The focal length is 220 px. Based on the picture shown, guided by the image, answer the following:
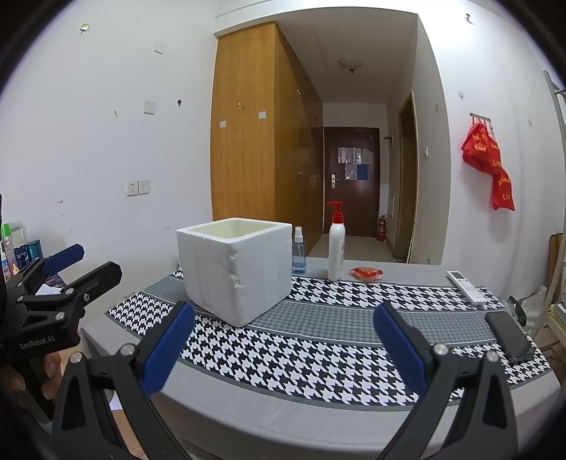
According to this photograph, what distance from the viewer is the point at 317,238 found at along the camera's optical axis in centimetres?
361.3

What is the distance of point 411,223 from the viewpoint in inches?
99.71

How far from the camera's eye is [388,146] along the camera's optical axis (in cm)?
330.1

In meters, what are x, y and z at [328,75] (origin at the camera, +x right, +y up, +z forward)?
(0.632, 2.321, 2.357)

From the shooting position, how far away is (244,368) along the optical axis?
0.27 metres

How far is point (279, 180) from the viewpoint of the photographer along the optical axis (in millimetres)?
1691

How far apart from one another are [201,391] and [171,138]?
4.987 ft

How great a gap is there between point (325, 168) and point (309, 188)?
1.34 meters

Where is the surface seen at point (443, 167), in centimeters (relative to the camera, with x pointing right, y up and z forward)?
(114.9, 52.4, 118.1)

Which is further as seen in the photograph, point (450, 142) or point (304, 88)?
point (304, 88)

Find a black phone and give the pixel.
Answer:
[509,334]

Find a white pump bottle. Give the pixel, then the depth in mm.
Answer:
(336, 248), 518 mm

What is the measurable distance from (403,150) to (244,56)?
2.20m

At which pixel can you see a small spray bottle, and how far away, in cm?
(298,251), 58.7 cm

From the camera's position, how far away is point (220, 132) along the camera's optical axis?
5.282 feet

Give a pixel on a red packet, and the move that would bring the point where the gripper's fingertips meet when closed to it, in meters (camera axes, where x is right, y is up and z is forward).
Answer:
[366, 273], offset (0.216, -0.049, 0.402)

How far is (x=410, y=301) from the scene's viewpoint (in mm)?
415

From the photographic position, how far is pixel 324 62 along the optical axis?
1.98m

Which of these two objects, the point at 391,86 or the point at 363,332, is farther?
the point at 391,86

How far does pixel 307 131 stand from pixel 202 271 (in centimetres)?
261.7

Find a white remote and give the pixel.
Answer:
(467, 287)

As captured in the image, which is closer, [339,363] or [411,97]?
[339,363]
